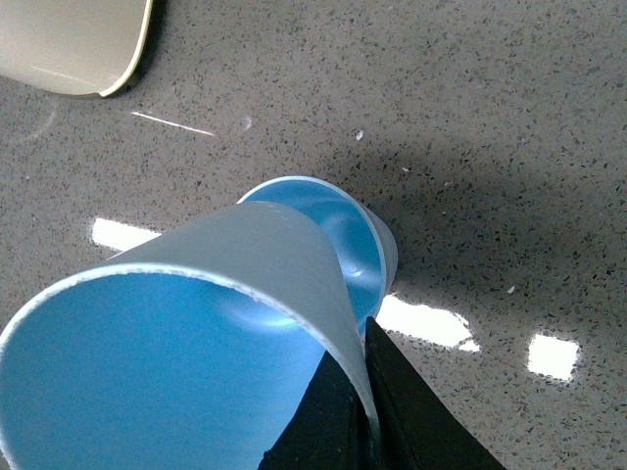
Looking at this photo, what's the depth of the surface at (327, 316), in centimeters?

It's roughly 7.7 cm from the lens.

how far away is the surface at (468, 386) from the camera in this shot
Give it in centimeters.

Approximately 21.3 cm.

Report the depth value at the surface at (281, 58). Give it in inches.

Around 9.8 in.

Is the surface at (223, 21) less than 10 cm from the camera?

no

